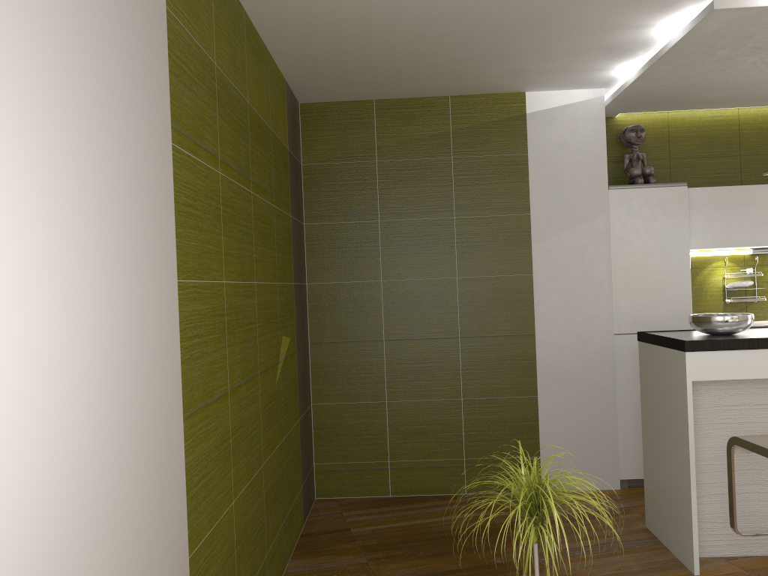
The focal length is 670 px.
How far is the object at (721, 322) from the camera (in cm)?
353.5
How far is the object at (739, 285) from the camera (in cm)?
490.1
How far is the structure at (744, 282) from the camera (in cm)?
493.3
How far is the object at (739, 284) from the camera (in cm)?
490.2
